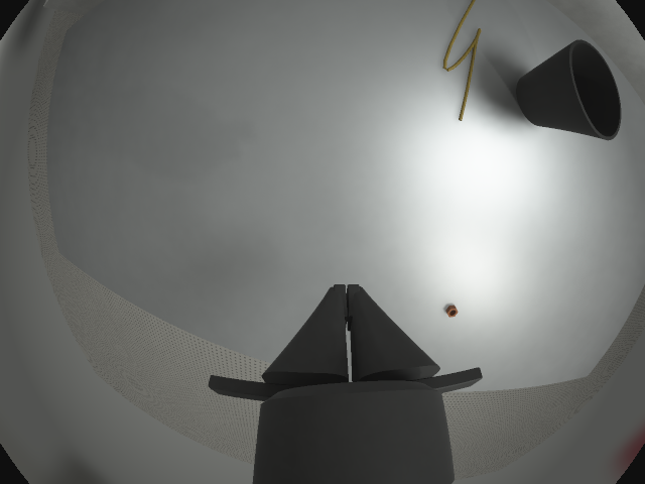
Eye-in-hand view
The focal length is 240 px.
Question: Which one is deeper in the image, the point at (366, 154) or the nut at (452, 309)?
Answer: nut at (452, 309)

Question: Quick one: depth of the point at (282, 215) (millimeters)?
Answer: 238

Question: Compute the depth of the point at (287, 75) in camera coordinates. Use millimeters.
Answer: 186

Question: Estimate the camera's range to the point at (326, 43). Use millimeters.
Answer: 170

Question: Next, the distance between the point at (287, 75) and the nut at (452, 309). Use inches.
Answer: 12

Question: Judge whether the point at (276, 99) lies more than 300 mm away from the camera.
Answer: no

